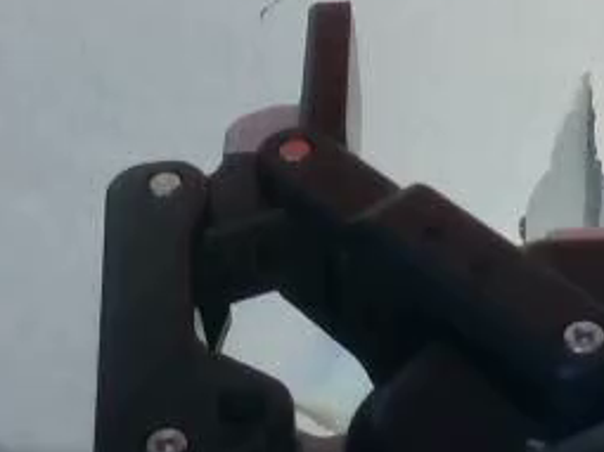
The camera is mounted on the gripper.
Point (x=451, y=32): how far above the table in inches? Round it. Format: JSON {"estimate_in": 0}
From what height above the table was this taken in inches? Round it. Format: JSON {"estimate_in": 20}
